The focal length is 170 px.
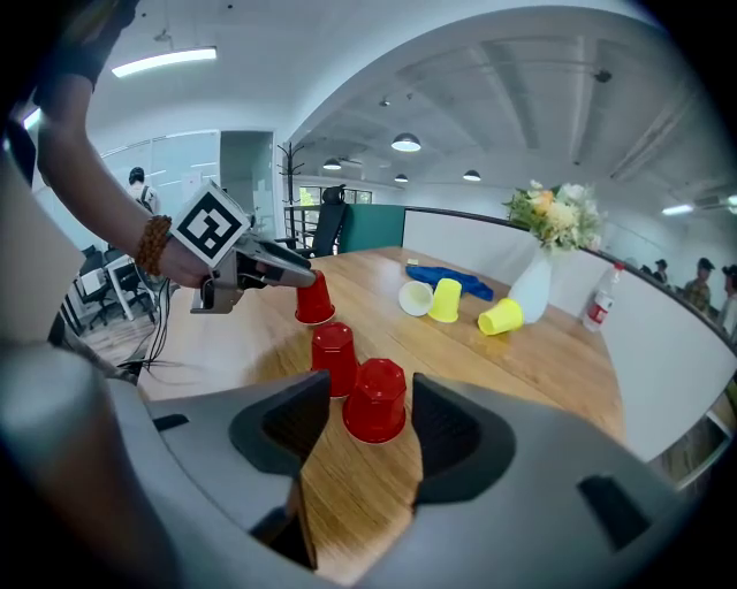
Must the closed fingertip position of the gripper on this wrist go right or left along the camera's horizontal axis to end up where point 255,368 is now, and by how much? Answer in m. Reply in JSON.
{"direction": "left", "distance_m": 0.164}

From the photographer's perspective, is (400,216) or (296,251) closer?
(400,216)

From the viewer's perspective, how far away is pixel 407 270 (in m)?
0.593

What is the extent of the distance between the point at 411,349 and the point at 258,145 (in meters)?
3.983

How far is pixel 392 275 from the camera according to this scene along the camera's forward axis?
56.4 centimetres

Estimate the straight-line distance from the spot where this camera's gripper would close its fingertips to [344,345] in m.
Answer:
0.077

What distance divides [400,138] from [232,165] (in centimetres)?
336.8

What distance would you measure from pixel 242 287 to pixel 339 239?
1347mm

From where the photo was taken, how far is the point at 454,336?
1.021 feet

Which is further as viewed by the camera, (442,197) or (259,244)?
(442,197)

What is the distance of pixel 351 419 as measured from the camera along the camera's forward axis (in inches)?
6.07

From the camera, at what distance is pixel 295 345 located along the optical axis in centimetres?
26.9

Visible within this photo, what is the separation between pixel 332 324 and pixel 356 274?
1.201 feet

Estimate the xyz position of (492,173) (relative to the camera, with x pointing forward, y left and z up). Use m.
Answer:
(3.826, -3.485, 3.352)

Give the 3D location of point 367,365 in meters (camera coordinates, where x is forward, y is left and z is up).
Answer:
(0.155, 0.002, -0.070)

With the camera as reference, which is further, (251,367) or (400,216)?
(400,216)

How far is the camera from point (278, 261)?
21.2cm

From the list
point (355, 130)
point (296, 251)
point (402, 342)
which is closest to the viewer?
point (402, 342)

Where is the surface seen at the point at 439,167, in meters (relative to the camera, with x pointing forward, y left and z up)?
(4.719, -2.212, 3.953)

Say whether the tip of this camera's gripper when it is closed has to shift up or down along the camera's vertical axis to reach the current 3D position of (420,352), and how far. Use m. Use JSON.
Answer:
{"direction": "down", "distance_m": 0.052}

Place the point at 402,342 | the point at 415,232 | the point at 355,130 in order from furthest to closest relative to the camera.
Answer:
the point at 355,130, the point at 415,232, the point at 402,342

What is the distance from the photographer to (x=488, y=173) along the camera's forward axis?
12.773 feet

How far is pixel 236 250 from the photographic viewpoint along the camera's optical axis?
0.550 feet

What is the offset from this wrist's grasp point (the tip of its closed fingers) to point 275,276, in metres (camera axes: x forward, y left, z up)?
(0.104, 0.116, 0.070)

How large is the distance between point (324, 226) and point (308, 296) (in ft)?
4.421

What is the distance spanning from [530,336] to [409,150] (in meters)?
3.405

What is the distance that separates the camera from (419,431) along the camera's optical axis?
7.9 cm
